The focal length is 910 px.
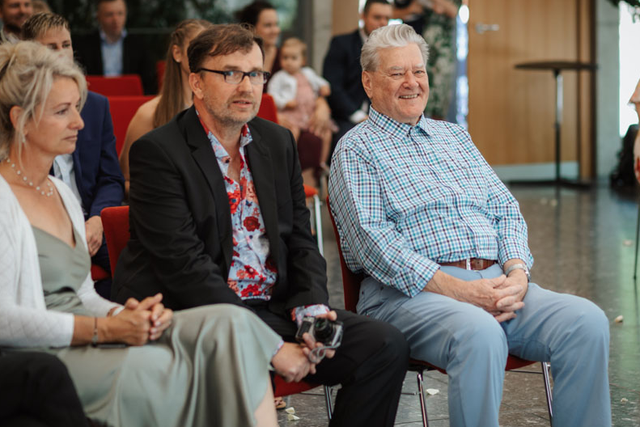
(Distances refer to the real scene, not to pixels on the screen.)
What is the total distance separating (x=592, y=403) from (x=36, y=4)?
4.26 metres

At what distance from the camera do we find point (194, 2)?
26.4ft

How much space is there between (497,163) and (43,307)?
772 cm

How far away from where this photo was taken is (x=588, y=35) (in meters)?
9.49

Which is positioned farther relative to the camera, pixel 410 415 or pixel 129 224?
pixel 410 415

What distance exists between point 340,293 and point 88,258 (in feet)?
8.14

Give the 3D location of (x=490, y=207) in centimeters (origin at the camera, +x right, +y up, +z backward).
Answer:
(54, 2, -288)

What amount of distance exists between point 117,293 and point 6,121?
55 centimetres

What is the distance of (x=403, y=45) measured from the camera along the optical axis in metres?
2.87

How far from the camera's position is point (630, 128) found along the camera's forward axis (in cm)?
895

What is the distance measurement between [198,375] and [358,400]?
0.47m

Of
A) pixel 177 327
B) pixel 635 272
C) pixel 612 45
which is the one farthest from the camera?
pixel 612 45

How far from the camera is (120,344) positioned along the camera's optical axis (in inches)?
82.5

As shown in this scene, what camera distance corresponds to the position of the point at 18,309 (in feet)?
6.57

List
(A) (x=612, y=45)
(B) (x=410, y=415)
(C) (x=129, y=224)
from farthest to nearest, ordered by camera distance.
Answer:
(A) (x=612, y=45) → (B) (x=410, y=415) → (C) (x=129, y=224)

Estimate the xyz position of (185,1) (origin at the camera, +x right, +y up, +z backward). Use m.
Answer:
(-1.18, 1.87, -8.02)

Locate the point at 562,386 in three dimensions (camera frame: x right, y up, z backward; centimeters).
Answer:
(65, -46, -242)

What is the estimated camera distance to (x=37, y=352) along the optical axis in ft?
6.15

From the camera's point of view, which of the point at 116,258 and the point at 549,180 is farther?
the point at 549,180

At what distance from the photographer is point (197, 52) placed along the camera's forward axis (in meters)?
2.48

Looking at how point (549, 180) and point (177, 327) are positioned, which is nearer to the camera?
point (177, 327)

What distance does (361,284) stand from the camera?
110 inches

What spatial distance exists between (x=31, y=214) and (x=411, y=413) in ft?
5.04
